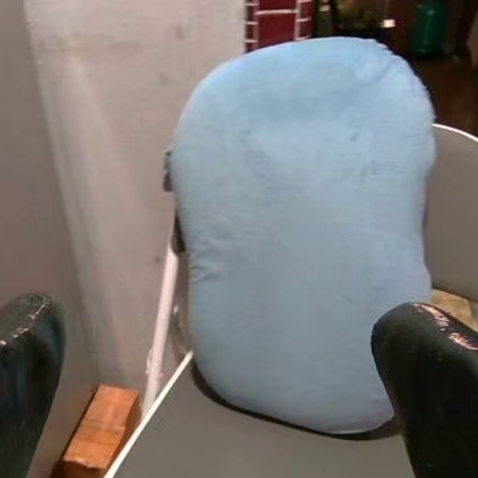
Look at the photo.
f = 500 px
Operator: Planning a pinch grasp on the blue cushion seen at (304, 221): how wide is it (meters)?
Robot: About 0.269 m.
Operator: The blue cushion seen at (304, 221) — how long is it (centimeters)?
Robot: About 43.7 cm.
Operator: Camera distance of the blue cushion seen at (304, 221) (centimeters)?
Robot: About 54.0 cm.
